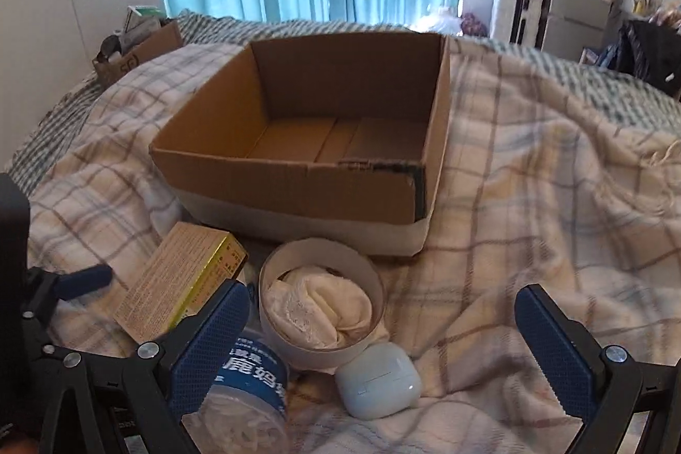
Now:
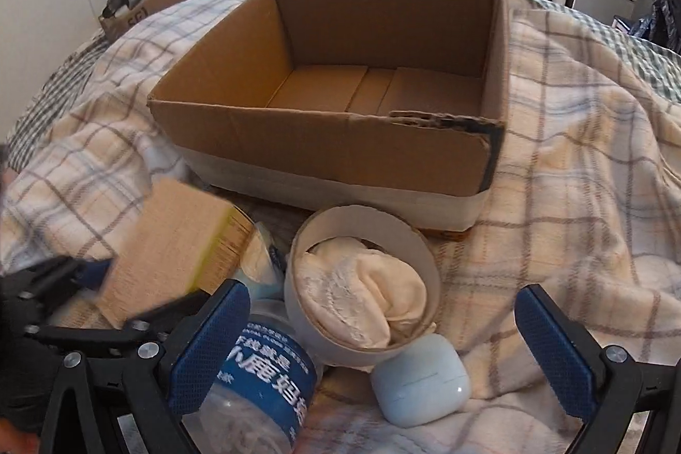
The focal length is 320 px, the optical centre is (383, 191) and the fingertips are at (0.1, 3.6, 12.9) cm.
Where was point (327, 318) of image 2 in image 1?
[287, 327]
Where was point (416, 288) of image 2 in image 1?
[362, 303]
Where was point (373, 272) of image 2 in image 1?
[319, 289]
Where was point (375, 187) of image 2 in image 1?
[334, 220]
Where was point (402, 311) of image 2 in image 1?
[353, 322]
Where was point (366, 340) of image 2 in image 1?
[318, 343]
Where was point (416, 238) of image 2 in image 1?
[364, 262]
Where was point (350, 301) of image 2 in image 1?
[302, 312]
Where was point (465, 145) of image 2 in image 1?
[395, 183]
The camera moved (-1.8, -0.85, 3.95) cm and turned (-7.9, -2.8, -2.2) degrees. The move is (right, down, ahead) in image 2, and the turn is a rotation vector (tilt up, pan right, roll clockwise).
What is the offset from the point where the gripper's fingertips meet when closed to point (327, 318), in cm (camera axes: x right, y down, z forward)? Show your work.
Same point in image 1: (287, 327)
Lens distortion: too large to triangulate
Depth: about 12.8 cm
Right of the camera: about -2.4 cm
Down from the camera: about 5.5 cm
From the fingertips = (right, down, depth) - fingertips = (-2.4, 5.5, 12.8) - (0.1, 3.6, 12.9) = (-2.5, 1.9, -0.1) cm
Would the fingertips close on that exact spot? maybe
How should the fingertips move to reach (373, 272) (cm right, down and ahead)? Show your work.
Same point in image 1: (319, 289)
Lens distortion: too large to triangulate
Depth: about 14.4 cm
Right of the camera: about -0.5 cm
Down from the camera: about 3.8 cm
From the fingertips = (right, down, depth) - fingertips = (-0.5, 3.8, 14.4) - (0.1, 3.6, 12.9) = (-0.6, 0.2, 1.5) cm
Would the fingertips close on that exact spot? maybe
